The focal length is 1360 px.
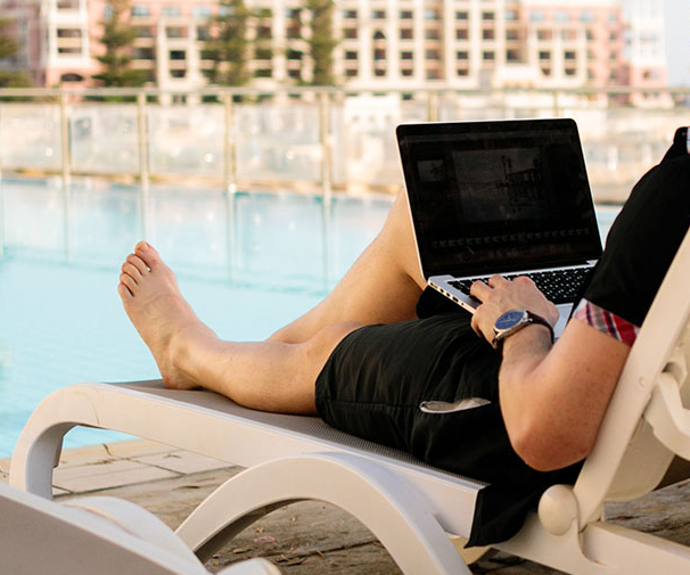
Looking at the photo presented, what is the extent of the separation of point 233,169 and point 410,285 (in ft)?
33.5

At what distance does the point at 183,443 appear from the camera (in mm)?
2114

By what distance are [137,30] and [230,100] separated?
4711 cm

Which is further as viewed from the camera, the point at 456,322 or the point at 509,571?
the point at 509,571

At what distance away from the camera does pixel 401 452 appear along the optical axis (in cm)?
188

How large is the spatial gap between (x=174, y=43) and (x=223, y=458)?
3058 inches

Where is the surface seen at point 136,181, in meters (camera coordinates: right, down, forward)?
(-2.00, -1.02, 13.14)

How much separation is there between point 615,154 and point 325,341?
32.1 feet

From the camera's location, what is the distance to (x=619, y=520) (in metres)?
2.66

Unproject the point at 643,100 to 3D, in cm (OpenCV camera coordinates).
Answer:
(247, -154, 1106)

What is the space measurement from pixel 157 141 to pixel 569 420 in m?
11.8

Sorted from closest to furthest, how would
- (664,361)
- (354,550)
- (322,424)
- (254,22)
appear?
(664,361) → (322,424) → (354,550) → (254,22)

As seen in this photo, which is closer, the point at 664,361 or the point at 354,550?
the point at 664,361

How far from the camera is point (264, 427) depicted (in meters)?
1.96

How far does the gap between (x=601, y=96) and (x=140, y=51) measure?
66.7 metres

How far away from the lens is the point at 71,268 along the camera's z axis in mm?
8375

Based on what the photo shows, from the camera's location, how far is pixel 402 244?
2.16m

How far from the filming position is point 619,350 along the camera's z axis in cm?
146

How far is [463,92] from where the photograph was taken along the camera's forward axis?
11080 millimetres

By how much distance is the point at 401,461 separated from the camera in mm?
1778

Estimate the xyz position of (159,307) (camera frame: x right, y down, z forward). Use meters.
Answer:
(-0.34, 0.04, 2.56)

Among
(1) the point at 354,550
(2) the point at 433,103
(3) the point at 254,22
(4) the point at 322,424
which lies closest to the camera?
(4) the point at 322,424
